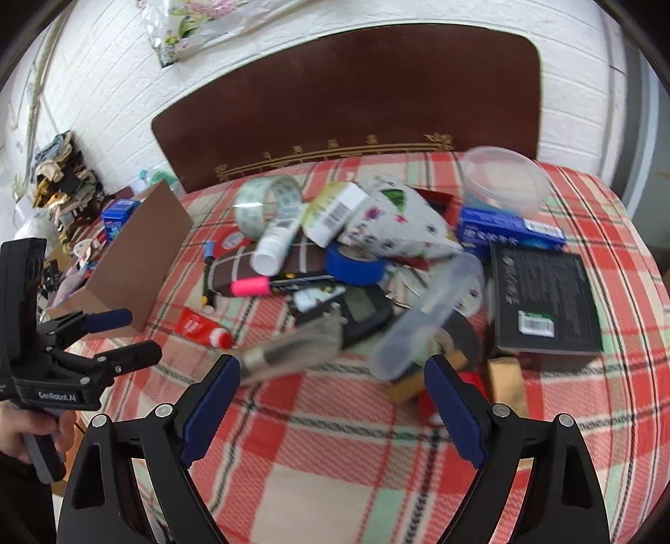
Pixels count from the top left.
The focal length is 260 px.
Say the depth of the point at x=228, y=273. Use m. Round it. 0.27 meters
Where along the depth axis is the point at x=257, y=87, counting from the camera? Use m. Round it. 0.36 meters
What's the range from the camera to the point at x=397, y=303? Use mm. 222 millimeters
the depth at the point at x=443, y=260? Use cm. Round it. 23 centimeters
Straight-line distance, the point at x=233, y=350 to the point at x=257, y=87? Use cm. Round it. 45 centimeters
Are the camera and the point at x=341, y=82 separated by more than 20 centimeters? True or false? True
